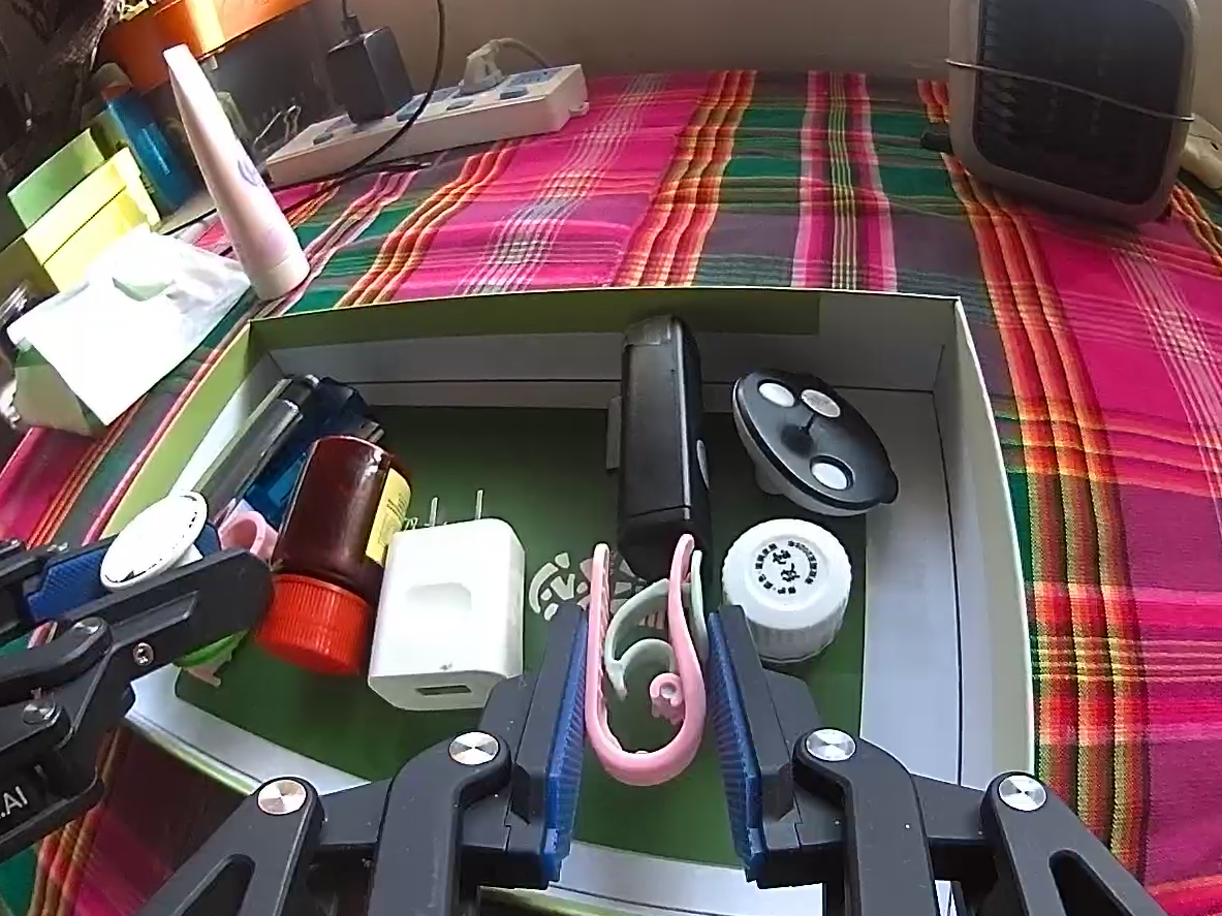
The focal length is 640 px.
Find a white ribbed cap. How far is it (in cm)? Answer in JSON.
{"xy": [786, 588], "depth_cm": 12.4}
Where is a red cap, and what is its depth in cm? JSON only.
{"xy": [316, 625], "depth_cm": 12.9}
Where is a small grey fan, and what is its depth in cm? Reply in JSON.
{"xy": [1071, 73], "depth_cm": 18.5}
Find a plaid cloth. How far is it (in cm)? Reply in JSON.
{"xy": [1163, 414], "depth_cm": 15.7}
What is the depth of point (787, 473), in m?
0.137
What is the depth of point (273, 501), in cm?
17.5
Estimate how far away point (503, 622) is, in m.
0.130
